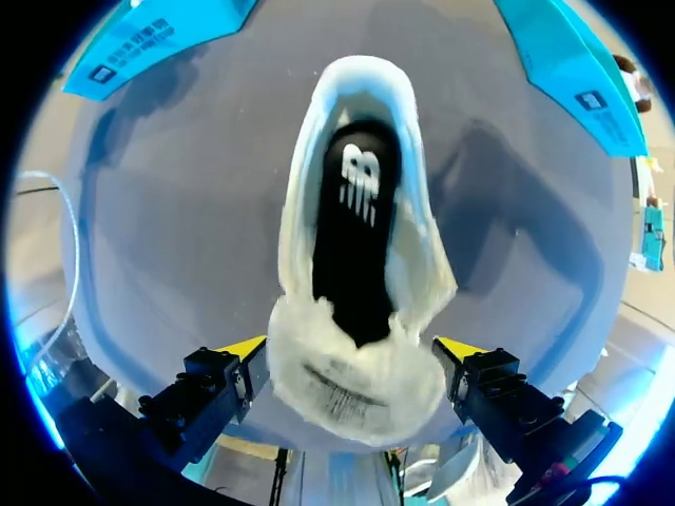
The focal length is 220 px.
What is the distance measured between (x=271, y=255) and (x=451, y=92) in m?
0.261

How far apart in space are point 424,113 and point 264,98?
163 millimetres

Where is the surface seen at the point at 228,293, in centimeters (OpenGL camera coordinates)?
(-13.3, -3.6, -20.9)

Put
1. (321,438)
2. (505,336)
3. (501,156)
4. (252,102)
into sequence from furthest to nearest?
1. (321,438)
2. (505,336)
3. (501,156)
4. (252,102)

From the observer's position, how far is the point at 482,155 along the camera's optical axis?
0.632 feet

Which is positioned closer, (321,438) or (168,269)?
(168,269)

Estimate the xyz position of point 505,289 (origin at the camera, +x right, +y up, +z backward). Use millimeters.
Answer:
(192, -37, -229)

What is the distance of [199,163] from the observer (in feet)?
0.579

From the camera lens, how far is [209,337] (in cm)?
21.9

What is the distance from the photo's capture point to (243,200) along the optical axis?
0.190 metres

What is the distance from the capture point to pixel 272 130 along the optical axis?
17.7 cm

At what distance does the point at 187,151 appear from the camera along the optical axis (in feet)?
0.562

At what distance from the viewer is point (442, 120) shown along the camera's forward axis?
0.600ft

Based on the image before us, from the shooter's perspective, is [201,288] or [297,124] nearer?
[297,124]

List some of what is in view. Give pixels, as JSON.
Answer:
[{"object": "black insole", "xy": [357, 233]}]

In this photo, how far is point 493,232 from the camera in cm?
21.2

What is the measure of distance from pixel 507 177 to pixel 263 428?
1.620ft

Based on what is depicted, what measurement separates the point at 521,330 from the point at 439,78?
35.2 centimetres
